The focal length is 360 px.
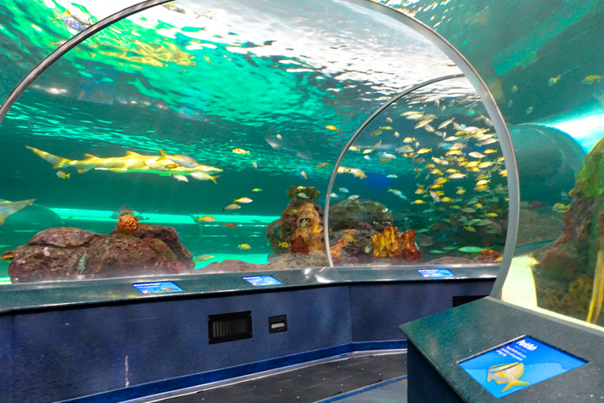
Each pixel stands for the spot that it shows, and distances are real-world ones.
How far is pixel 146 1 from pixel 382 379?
13.9 ft

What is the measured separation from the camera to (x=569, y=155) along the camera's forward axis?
71.5 inches

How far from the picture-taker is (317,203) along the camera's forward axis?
872cm

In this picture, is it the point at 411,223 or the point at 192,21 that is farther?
the point at 411,223

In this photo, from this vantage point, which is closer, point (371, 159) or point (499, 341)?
point (499, 341)

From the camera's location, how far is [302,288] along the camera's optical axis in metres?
4.39

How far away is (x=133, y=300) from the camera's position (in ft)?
10.7

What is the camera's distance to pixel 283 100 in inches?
413

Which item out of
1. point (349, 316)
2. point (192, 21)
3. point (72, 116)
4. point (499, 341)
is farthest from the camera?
point (72, 116)

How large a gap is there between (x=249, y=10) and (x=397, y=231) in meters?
5.88

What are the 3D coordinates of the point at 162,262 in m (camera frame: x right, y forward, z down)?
(-2.42, 6.04, 1.05)

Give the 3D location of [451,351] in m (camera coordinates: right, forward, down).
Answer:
(0.63, 1.60, 0.64)

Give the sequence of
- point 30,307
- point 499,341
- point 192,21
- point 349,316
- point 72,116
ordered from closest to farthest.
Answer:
point 499,341 → point 30,307 → point 349,316 → point 192,21 → point 72,116

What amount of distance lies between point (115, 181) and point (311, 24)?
27393 mm

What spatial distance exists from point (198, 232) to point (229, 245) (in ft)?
11.8

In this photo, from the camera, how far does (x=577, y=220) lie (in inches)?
66.1

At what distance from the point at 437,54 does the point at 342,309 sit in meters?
4.34

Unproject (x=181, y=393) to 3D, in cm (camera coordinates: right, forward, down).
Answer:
(-116, 340, 183)

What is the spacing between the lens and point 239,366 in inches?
151

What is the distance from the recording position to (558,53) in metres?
1.75

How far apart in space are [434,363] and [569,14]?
1.68 meters

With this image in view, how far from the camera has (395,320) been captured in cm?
491
